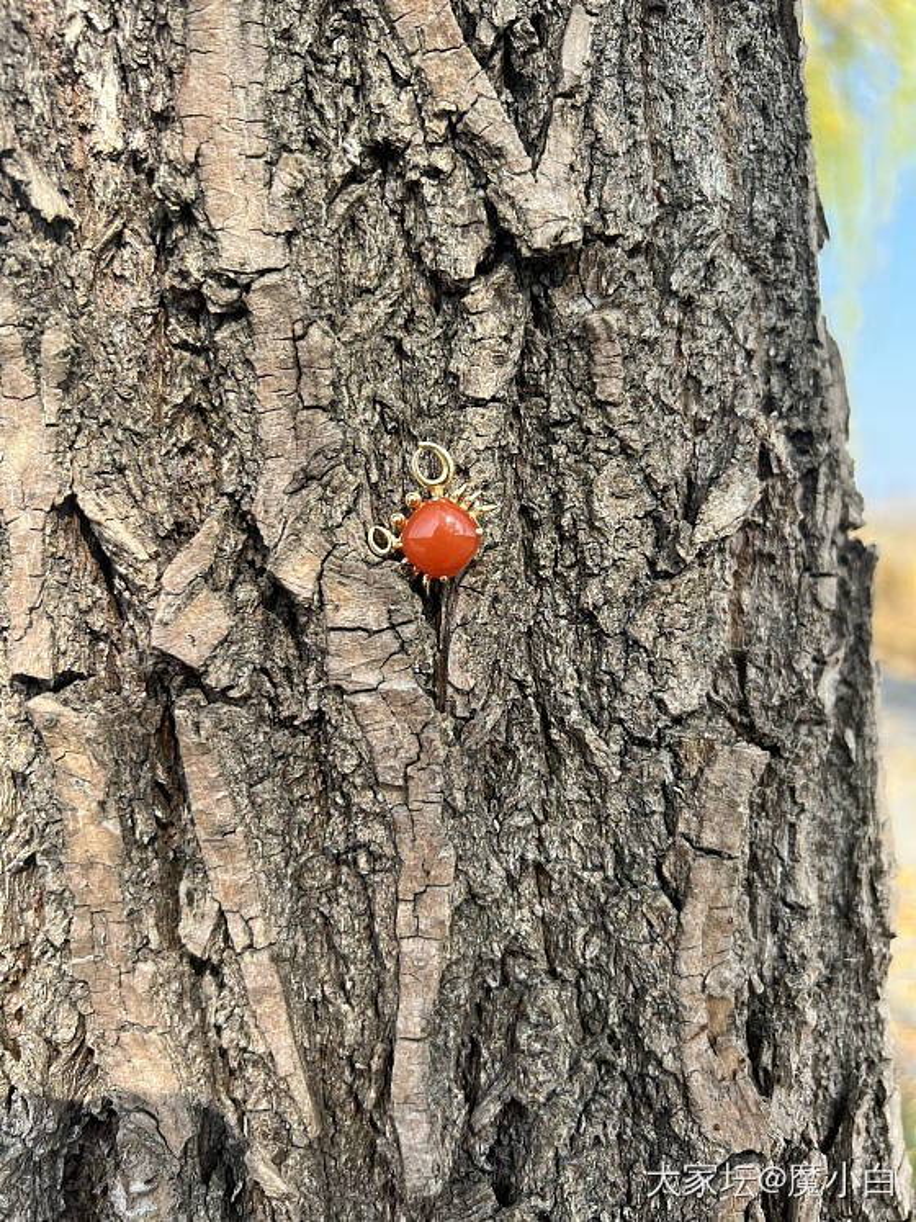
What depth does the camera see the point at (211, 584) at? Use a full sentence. Relative to the camera, the point at (211, 584) sits at a depth of 7.5 inches.
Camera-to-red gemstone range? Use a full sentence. The red gemstone appears at a camera distance of 7.3 inches.
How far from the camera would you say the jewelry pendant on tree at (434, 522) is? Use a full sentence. The distance from the camera to the jewelry pendant on tree at (434, 522) is 7.3 inches.
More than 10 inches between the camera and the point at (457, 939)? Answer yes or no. no
